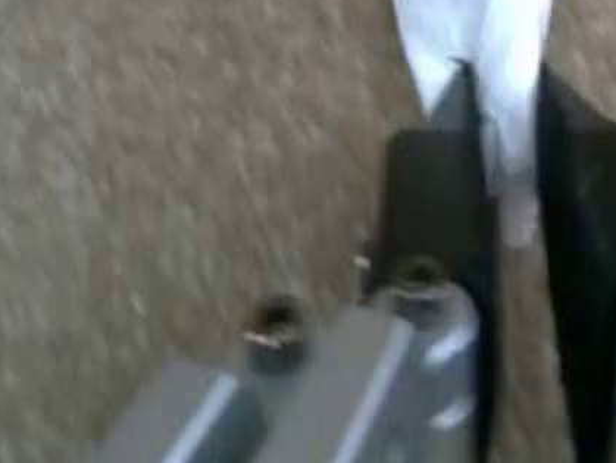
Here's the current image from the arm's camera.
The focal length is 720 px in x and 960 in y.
How far back from the lens is the spot at (450, 218)?
roughly 95 millimeters
Guess how far the spot at (246, 63) is from the lens.
roughly 138 millimeters
At what distance from the camera does the spot at (218, 137) appear?
roughly 133 millimeters
Camera-to-spot at (115, 138) range?
roughly 133 millimeters
i need the depth for the spot at (557, 59)
roughly 135 millimeters
Judging from the image, how far is the spot at (218, 137) from the spot at (557, 59)?
roughly 66 millimeters
